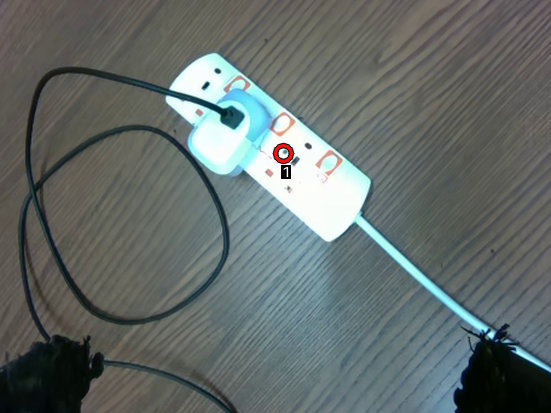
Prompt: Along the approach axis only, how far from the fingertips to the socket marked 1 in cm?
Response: 26.2

